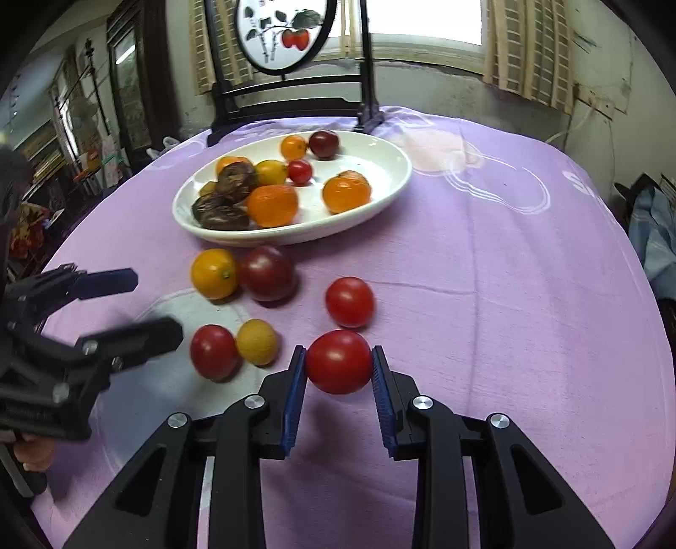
Query: How far off is the spot at pixel (421,282) from whoever took this picture?
Result: 18.1 centimeters.
Query: how far between the desk at pixel (486,296) and the spot at pixel (421,282)
Result: 5.0 centimeters.
Query: Camera distance of the desk at pixel (486,296)?
Result: 16.7 centimeters.
Query: How far off is the spot at pixel (486,264) from whoever took this picture?
Result: 18.5 centimeters.
Query: 40 centimeters — is the spot at pixel (303,256) closer than that to the camera?
Result: Yes.
